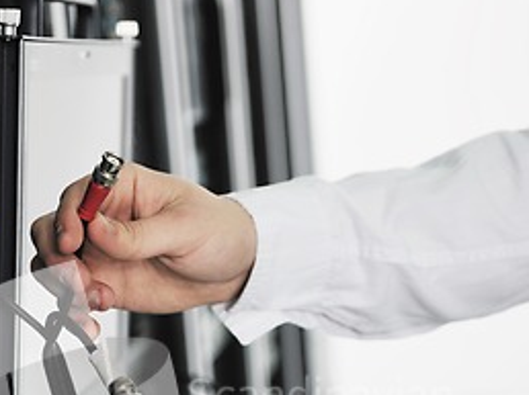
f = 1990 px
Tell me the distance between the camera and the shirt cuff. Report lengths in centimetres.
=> 117.7
